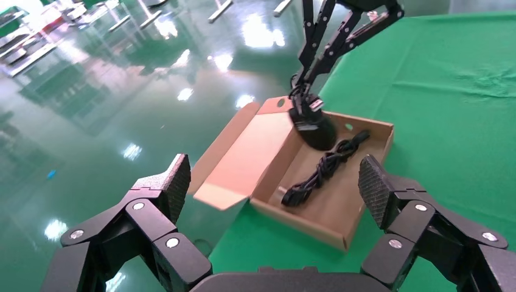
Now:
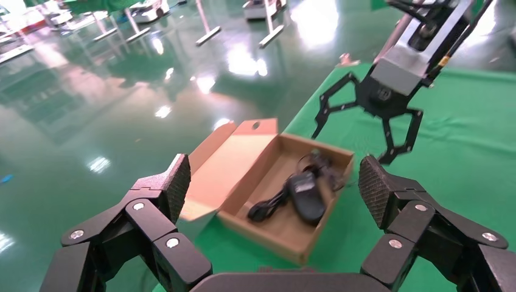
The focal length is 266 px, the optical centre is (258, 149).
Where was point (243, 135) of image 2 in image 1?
[268, 114]
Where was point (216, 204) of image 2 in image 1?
[247, 191]
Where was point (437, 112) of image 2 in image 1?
[491, 66]
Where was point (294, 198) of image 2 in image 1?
[330, 179]
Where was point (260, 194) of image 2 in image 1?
[291, 177]
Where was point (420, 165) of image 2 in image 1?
[474, 130]
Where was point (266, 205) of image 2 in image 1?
[301, 189]
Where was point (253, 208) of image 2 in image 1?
[287, 193]
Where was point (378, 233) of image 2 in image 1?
hidden
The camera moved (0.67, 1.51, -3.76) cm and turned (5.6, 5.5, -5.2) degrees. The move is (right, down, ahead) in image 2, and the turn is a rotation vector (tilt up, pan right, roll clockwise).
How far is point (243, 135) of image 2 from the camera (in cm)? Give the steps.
In image 1: (268, 114)
Lens distortion: small
Corrected for the turn = (268, 114) rotated by (-5.6, -5.5, 5.2) degrees = (244, 140)
Disparity in y = 140 - 135 = 5 px, too small to triangulate
Depth ≈ 72.0 cm
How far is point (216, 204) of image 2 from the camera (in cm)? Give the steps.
In image 1: (247, 191)
Lens distortion: small
Corrected for the turn = (247, 191) rotated by (-5.6, -5.5, 5.2) degrees = (216, 216)
Disparity in y = 216 - 204 = 12 px
Pixels from centre = 216 - 149 = 67 px
Depth = (focal length × move down - pixels from centre × move ahead) / disparity = (266 × 1.51 - 67 × (-3.76)) / 12 = (401.66 - (-251.92)) / 12 = 653.58 / 12 = 54.5 cm
